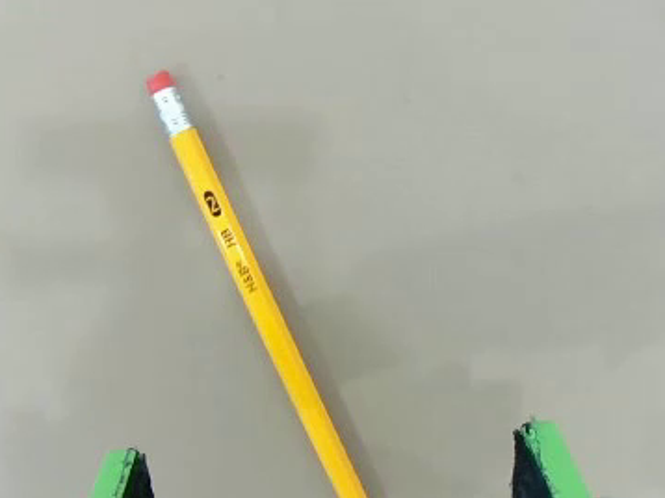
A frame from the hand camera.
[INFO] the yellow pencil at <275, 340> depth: 18.3 cm
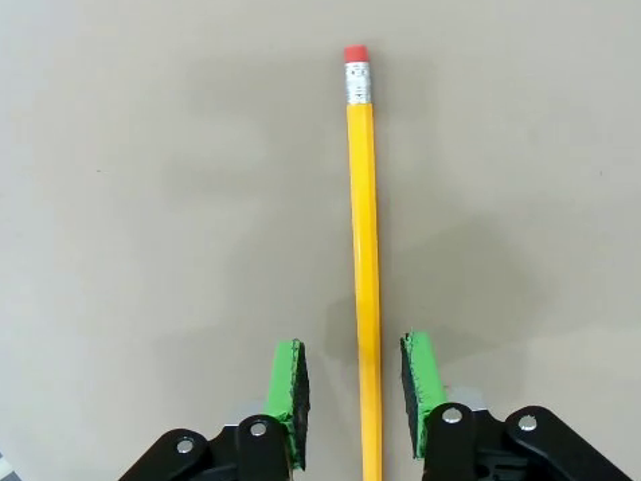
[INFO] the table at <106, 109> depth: 16.1 cm
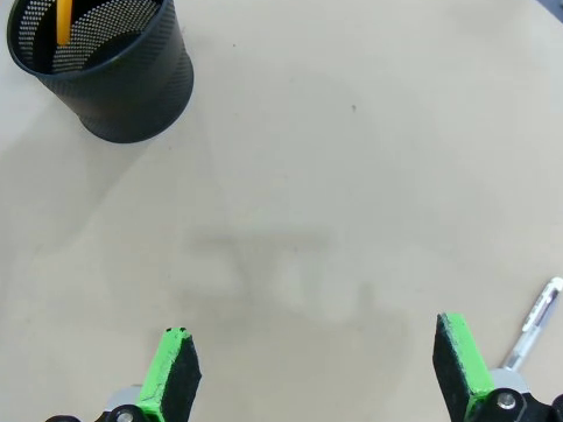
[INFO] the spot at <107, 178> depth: 24.5 cm
